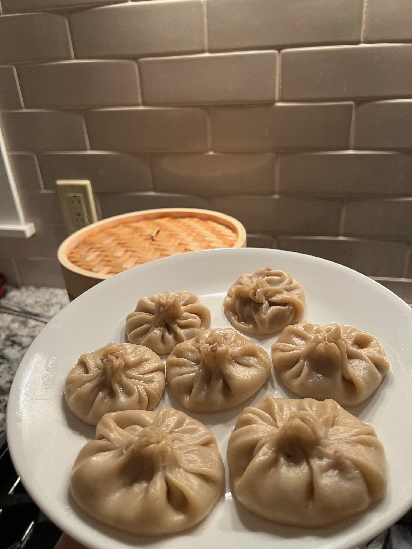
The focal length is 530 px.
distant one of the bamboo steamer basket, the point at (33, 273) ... The point at (33, 273)
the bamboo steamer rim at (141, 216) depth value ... 835 mm
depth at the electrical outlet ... 922 mm
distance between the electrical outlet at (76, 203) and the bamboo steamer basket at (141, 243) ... 235 mm
